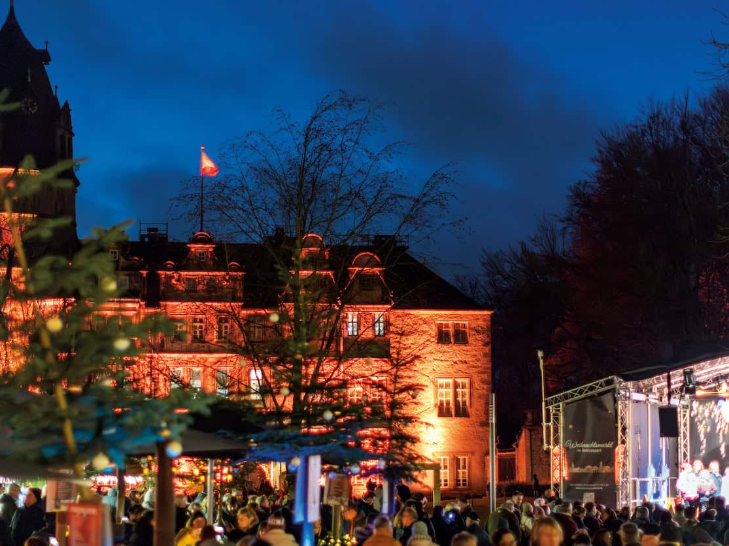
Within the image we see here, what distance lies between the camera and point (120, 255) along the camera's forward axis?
48991mm

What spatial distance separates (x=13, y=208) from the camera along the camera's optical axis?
6.16 metres

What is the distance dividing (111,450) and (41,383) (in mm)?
610

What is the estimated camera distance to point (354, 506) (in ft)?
55.3

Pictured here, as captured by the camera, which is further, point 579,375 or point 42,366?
point 579,375

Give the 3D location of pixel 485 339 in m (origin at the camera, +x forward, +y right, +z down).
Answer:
(49.52, 5.64, 3.09)

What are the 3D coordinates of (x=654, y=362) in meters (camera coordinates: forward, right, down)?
(32.60, 8.92, 2.77)

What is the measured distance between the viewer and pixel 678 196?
39268 millimetres

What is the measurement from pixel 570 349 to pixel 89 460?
43816 millimetres

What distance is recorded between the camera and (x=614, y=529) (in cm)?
1366

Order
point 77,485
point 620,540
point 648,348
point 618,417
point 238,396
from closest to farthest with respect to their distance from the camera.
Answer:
point 77,485 → point 620,540 → point 238,396 → point 618,417 → point 648,348

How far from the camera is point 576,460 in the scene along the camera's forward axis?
25.7 metres

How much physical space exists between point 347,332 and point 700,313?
16.2 m

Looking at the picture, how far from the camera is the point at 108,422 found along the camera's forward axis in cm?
589

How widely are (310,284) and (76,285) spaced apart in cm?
1765

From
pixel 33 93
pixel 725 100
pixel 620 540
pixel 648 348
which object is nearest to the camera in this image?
pixel 620 540

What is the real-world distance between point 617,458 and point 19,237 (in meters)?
20.9

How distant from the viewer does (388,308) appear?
43333mm

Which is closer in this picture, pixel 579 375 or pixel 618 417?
pixel 618 417

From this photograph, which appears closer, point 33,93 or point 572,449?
point 572,449

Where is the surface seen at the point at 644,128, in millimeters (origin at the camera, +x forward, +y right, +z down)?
(42310, 11180, -5760)

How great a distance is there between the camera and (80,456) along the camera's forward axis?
19.4 feet

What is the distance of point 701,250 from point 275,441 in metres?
30.2
